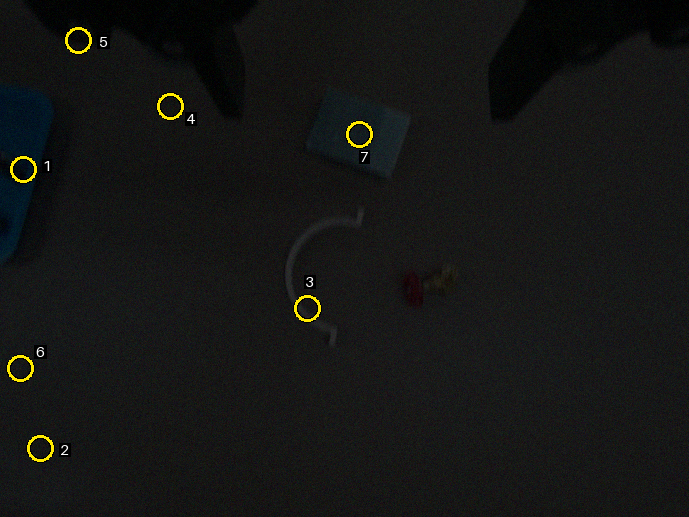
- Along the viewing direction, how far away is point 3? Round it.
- Around 0.61 m
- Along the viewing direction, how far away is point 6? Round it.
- Around 0.59 m
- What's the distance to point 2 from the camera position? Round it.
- Around 0.57 m
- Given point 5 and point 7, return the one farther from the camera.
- Point 7
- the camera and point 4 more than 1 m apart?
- No
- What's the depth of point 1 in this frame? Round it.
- Around 0.61 m
